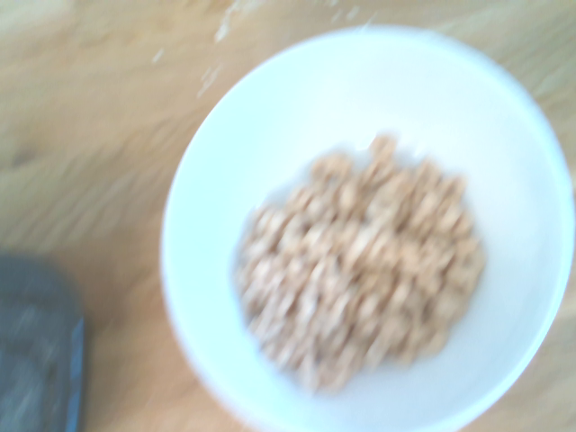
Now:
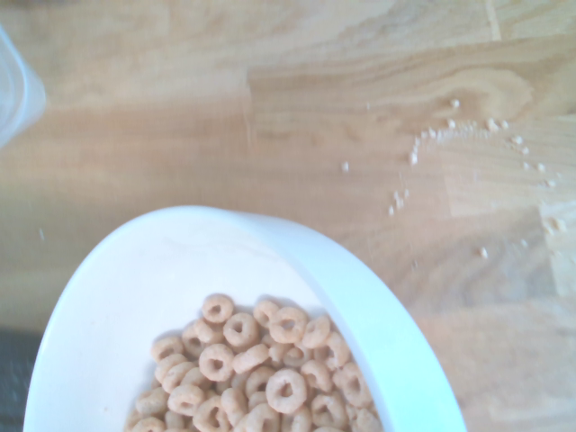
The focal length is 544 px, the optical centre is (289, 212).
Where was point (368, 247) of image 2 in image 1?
[170, 140]
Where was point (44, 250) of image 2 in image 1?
out of view
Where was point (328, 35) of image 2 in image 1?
out of view
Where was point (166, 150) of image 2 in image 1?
out of view
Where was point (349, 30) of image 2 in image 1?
out of view
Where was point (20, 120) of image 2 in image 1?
out of view
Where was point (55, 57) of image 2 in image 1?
out of view
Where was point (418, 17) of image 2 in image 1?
out of view
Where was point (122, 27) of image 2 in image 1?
out of view
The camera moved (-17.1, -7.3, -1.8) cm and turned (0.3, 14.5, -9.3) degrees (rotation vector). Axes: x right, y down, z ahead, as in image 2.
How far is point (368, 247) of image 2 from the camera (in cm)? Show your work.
Same point in image 1: (170, 140)
Lens distortion: small
Corrected for the turn = (170, 140) rotated by (-0.3, -14.5, 9.3) degrees = (29, 105)
Disparity in x = 29 − 368 = -339 px
Pixels from centre = 29 − 289 = -260 px
Depth = (focal length × move right − pixels from centre × move ahead) ÷ disparity = (544 × (-17.1) − (-260) × (-1.8)) ÷ (-339) = (-9302.4 − 468) ÷ (-339) = -9770.4 ÷ (-339) = 28.8 cm
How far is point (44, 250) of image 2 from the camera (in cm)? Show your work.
Same point in image 1: out of view, so can't triangulate
Depth ≈ 27.7 cm
